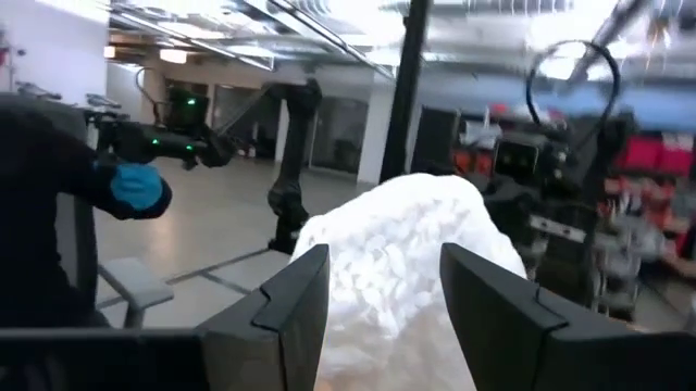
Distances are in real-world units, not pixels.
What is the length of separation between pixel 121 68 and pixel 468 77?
15.408 ft

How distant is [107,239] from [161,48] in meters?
3.543

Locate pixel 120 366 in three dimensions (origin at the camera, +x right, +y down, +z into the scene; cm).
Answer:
(-2.3, 1.7, 3.5)

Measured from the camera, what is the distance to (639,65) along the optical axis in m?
3.562

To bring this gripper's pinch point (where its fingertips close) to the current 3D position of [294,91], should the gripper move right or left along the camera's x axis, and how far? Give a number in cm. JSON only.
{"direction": "left", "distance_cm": 14.4}

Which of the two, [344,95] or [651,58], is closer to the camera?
[651,58]

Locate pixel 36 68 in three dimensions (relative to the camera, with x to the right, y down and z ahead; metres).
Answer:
(-3.665, -1.485, 4.032)

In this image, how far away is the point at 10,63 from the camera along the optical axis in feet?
12.583

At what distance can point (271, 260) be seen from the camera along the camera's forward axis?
3009 millimetres

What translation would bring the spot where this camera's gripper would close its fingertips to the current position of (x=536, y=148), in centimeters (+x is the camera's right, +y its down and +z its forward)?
(18.0, -6.7, 24.5)

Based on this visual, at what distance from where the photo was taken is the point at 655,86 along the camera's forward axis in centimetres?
355.3

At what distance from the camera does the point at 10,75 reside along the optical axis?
385.8 cm

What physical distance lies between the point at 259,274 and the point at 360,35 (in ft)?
11.722

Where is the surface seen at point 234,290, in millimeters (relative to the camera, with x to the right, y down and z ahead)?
(-793, 649, 2387)

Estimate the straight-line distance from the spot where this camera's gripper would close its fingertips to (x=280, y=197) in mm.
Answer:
750

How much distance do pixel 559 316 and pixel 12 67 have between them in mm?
5577

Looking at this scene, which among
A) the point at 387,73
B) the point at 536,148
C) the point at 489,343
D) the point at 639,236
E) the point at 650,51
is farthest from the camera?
the point at 387,73

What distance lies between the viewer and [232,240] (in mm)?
3327

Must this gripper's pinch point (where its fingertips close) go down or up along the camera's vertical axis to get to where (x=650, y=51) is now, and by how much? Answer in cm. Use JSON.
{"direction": "up", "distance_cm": 148.0}

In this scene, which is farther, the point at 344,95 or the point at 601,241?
the point at 344,95

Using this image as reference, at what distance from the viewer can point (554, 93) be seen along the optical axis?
382.0 centimetres

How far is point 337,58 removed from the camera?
17.443 feet

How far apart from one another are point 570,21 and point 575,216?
14.024 feet

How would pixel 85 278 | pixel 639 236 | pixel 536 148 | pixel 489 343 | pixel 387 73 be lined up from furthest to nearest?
pixel 387 73
pixel 639 236
pixel 85 278
pixel 536 148
pixel 489 343

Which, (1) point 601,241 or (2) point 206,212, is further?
(2) point 206,212

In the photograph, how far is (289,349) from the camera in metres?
0.063

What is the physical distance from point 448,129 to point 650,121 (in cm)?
214.5
